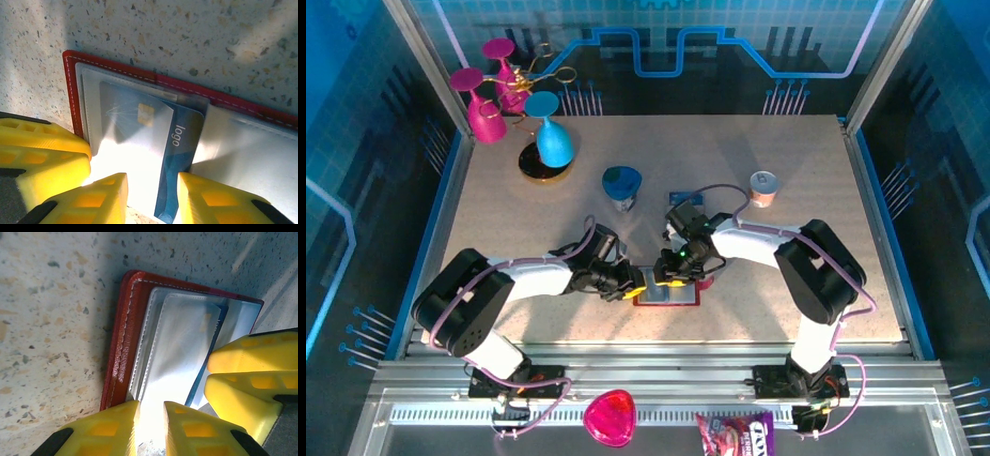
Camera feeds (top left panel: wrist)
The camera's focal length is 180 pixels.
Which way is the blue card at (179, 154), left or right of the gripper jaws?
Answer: Right.
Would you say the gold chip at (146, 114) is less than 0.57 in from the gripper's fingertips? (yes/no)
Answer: No.
